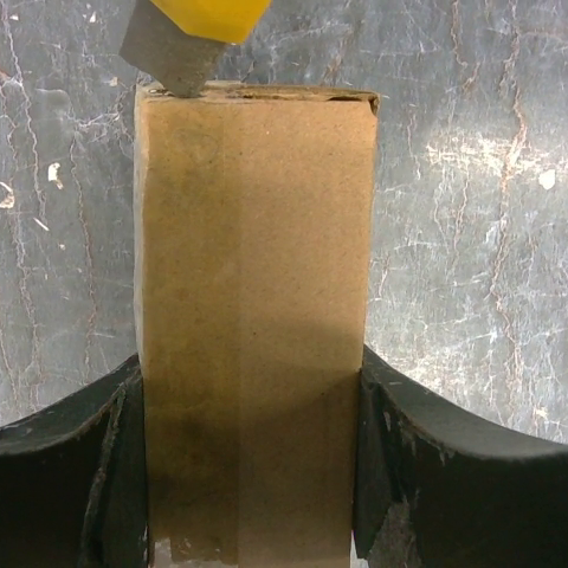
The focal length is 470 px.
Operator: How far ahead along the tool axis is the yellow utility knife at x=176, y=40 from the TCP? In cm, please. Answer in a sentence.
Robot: Along the tool axis, the yellow utility knife at x=176, y=40 sits beyond the tool tip by 0.6 cm.
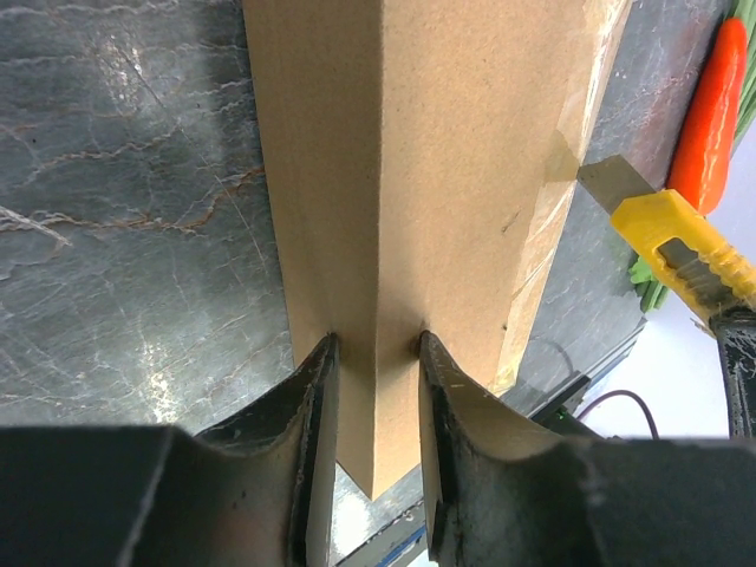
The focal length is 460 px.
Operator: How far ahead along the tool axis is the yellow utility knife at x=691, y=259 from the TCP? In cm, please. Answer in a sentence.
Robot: Along the tool axis, the yellow utility knife at x=691, y=259 sits beyond the tool tip by 1.4 cm.
